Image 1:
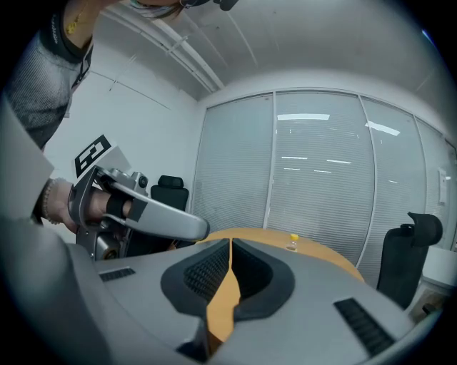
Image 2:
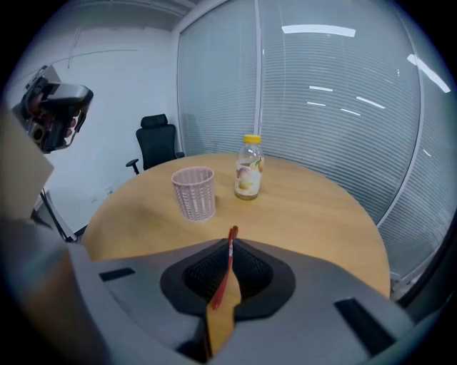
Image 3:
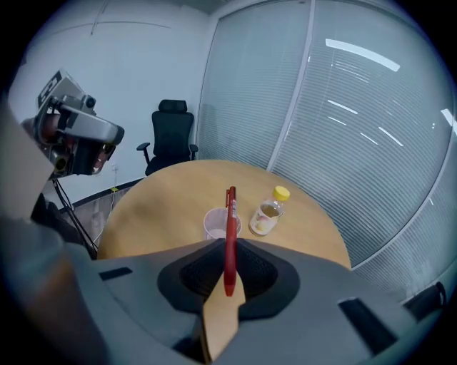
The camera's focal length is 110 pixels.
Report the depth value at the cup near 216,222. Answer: ~0.29 meters
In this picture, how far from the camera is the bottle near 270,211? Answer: ~0.26 meters
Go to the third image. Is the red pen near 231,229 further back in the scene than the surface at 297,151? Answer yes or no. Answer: No
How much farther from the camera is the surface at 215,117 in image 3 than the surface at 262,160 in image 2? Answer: 0.77 meters
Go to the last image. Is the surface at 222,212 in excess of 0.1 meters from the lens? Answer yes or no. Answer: Yes
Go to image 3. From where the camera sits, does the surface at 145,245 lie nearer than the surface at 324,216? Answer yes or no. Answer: Yes
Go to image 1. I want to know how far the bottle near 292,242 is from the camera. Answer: ~0.46 meters
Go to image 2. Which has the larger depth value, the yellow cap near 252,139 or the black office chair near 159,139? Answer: The black office chair
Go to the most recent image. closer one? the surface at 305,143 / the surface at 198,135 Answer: The surface at 305,143
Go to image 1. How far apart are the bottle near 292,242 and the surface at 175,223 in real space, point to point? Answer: ~0.58 meters
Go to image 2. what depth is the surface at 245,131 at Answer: ~0.79 meters
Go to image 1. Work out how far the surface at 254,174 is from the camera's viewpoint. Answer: ~1.14 meters
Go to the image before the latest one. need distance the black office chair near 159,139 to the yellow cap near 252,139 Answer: ~1.42 meters
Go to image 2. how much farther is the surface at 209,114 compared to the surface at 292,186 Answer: ~0.54 meters
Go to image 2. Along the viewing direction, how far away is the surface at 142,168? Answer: ~1.25 meters
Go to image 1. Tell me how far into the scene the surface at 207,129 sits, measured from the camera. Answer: ~1.48 meters
